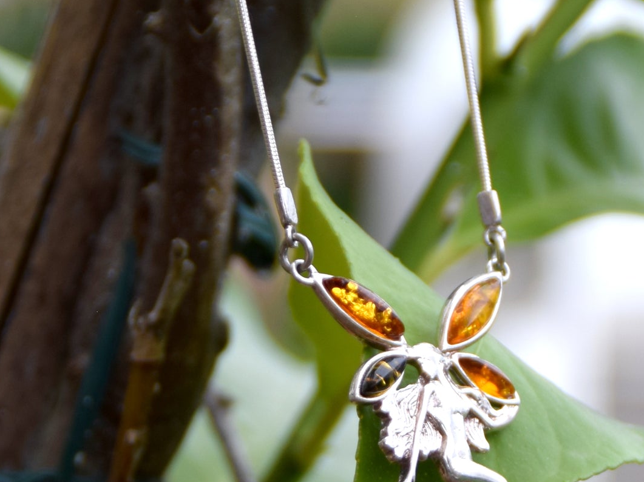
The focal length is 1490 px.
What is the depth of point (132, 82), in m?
0.208
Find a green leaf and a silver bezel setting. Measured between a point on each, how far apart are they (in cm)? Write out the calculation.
Green leaf: at (513, 451), depth ~ 18.0 cm
Silver bezel setting: at (348, 317), depth ~ 18.9 cm
Difference across the image ~ 2.6 cm
Depth difference = 18.9 - 18.0 = 0.9 cm
Total distance = sqrt(difference across the image**2 + depth difference**2) = sqrt(2.6**2 + 0.9**2) = 2.8 cm
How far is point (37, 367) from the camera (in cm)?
21.1
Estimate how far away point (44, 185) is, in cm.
21.1
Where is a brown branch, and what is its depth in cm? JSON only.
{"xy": [122, 461], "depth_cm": 19.4}
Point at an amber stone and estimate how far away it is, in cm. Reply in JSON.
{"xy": [364, 307], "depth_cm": 18.9}
